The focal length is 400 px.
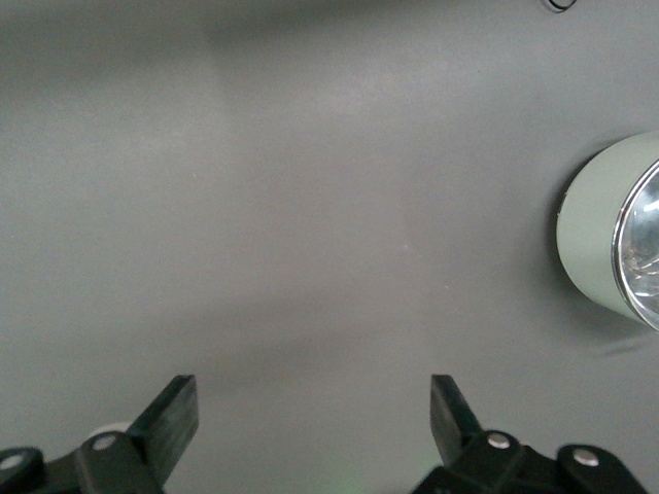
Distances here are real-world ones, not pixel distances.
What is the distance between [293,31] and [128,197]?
1.029 ft

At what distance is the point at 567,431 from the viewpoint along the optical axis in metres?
0.64

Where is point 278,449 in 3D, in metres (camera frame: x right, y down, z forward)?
(-0.085, 0.319, 0.630)

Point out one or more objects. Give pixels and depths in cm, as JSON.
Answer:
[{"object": "pale green pot", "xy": [608, 231], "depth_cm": 45.6}]

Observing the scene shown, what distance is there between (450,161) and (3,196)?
615 mm

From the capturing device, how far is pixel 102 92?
1.697 feet

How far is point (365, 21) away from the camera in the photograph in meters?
0.51

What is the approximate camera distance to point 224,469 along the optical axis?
63.6 centimetres

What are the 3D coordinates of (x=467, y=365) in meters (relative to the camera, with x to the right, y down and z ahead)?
(0.208, 0.180, 0.608)

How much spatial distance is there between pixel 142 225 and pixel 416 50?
43.9 cm

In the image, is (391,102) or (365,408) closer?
(391,102)

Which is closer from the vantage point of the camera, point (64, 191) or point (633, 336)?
point (64, 191)

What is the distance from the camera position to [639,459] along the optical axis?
2.127 ft

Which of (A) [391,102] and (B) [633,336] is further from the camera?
(B) [633,336]

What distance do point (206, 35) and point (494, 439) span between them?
1.825ft

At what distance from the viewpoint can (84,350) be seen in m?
0.59

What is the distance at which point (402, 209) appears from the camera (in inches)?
21.95

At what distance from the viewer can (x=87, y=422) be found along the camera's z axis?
612mm
